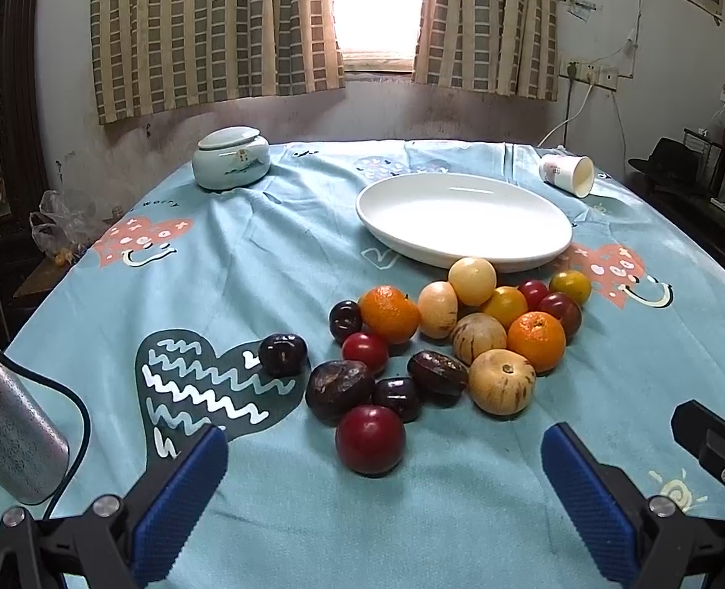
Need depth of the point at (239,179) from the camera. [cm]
About 58.4 cm from the camera.
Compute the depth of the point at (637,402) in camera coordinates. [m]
Depth: 0.230 m.
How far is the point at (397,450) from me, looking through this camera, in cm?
Roughly 20.0 cm.
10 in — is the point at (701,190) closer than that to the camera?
No
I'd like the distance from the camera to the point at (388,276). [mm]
Around 370 mm.
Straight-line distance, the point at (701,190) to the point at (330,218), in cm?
The distance is about 129.3 cm.
